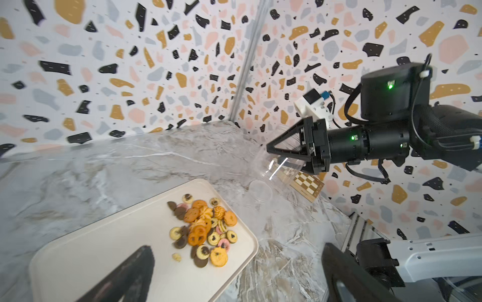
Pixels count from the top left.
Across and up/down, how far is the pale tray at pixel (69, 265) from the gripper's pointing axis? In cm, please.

30.5cm to the left, 21.2cm down

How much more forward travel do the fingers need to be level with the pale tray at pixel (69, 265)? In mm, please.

127mm

